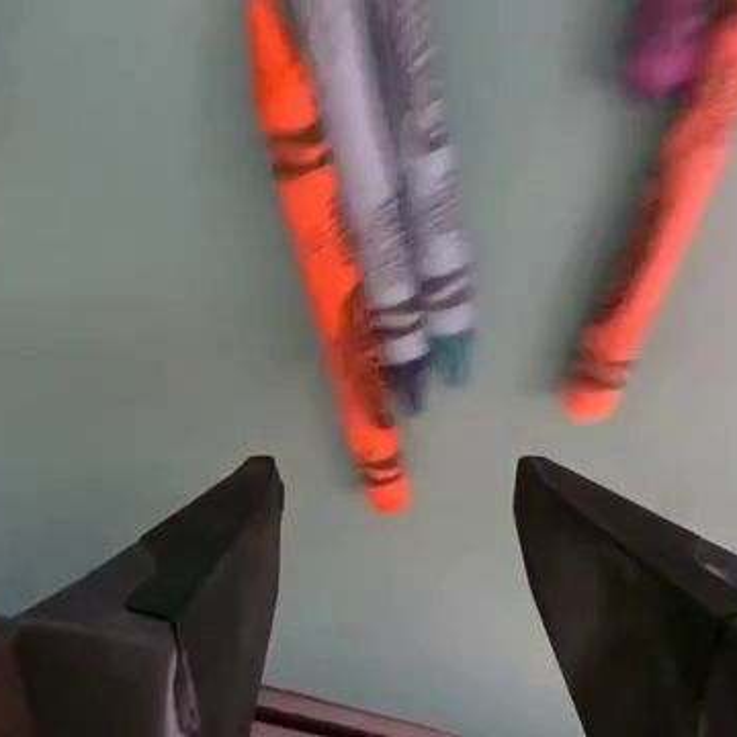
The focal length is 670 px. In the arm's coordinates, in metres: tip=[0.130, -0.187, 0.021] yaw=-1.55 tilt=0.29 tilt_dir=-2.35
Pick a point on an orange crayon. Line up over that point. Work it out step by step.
Orange crayon: at (588, 392)
Spot straight below the gripper: (360, 395)
Offset right in the picture ≈ 0.053 m
Offset up in the picture ≈ -0.008 m
Picture right, in the arm's axes = (cos(yaw), sin(yaw)) = (cos(-1.55), sin(-1.55)) = (0.021, -1.000)
Picture up, in the arm's axes = (-sin(yaw), cos(yaw)) = (1.000, 0.021)
Move = offset right × picture right + offset up × picture up = 0.053 × (0.021, -1.000) + (-0.008) × (1.000, 0.021) = (-0.007, -0.053) m
Target = tip + move = (0.130, -0.187) + (-0.007, -0.053) = (0.123, -0.240) m
Distance to move = √((-0.007)² + (-0.053)²) = 0.053 m
Lined up already (within 0.02 m)? 0.053 ≥ 0.02, so no
